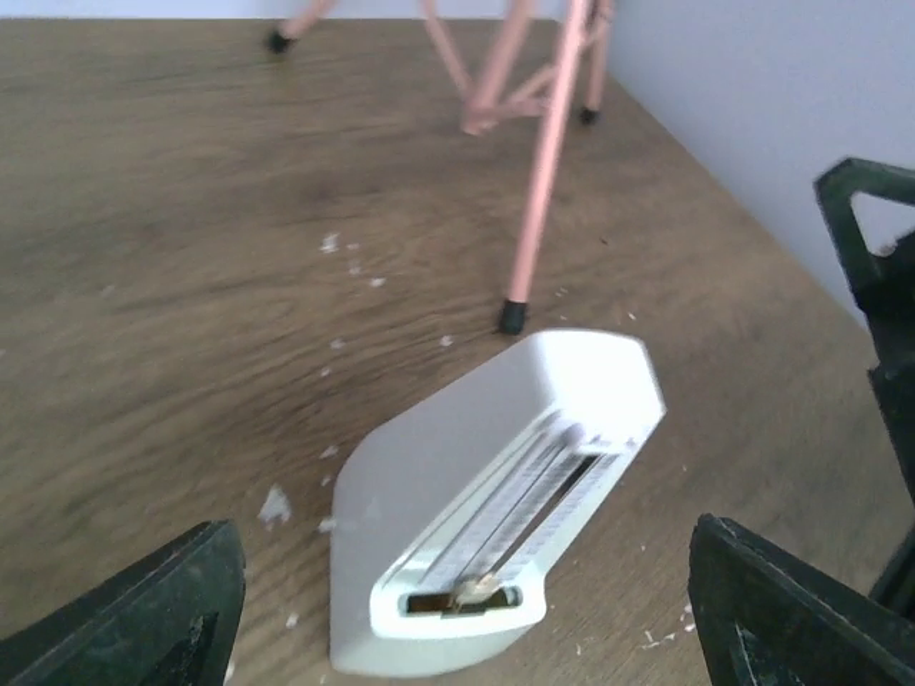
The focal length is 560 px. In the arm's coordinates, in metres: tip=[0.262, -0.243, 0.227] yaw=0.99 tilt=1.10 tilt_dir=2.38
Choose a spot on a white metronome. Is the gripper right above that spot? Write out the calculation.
White metronome: at (462, 499)
Spot straight below the gripper: (315, 684)
Gap right in the picture ≈ 0.024 m
Gap up in the picture ≈ 0.040 m
Picture right, in the arm's axes = (cos(yaw), sin(yaw)) = (cos(0.99), sin(0.99)) = (0.549, 0.836)
Picture up, in the arm's axes = (-sin(yaw), cos(yaw)) = (-0.836, 0.549)
Move = gap right × picture right + gap up × picture up = 0.024 × (0.549, 0.836) + 0.040 × (-0.836, 0.549) = (-0.020, 0.042) m
Target = tip + move = (0.262, -0.243) + (-0.020, 0.042) = (0.242, -0.201) m
Length of the move = √((-0.020)² + 0.042²) = 0.047 m
Lined up (within 0.02 m)? 0.047 ≥ 0.02, so no
